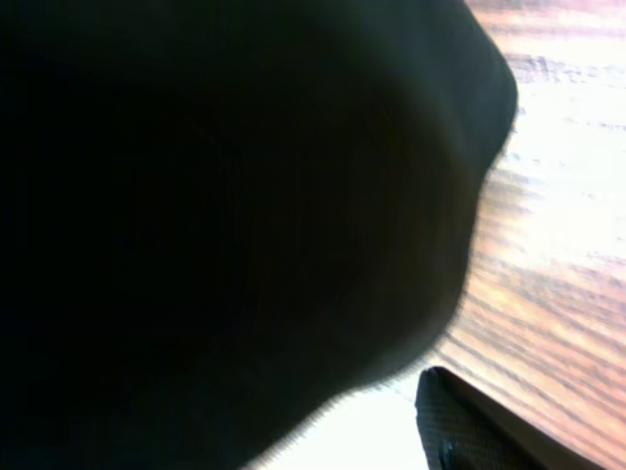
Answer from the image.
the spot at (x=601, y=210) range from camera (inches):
7.3
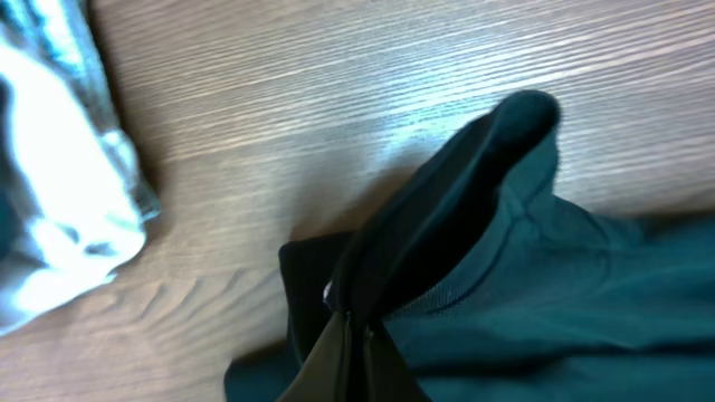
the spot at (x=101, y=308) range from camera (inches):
11.0
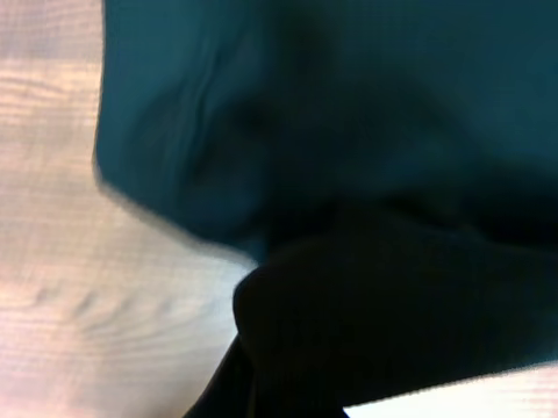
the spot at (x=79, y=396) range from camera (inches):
12.3
